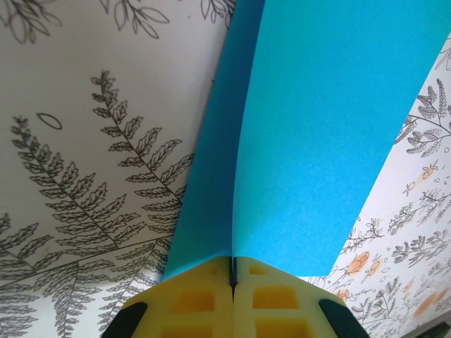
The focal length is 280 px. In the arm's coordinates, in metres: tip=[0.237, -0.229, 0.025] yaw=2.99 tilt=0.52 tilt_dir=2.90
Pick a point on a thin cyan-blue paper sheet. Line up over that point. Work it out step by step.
Thin cyan-blue paper sheet: pixel (340, 70)
Where the gripper would land: (216, 246)
Gap right in the picture ≈ 0.050 m
Gap up in the picture ≈ 0.059 m
Picture right, in the arm's axes = (cos(yaw), sin(yaw)) = (cos(2.99), sin(2.99)) = (-0.989, 0.151)
Picture up, in the arm's axes = (-sin(yaw), cos(yaw)) = (-0.151, -0.989)
Move = gap right * picture right + gap up * picture up = 0.050 * (-0.989, 0.151) + 0.059 * (-0.151, -0.989) = (-0.058, -0.051) m
New position = tip + move = (0.237, -0.229) + (-0.058, -0.051) = (0.179, -0.280) m
Distance to move = sqrt((-0.058)^2 + (-0.051)^2) = 0.077 m
Lined up before the move (within 0.02 m)? 0.077 >= 0.02, so no
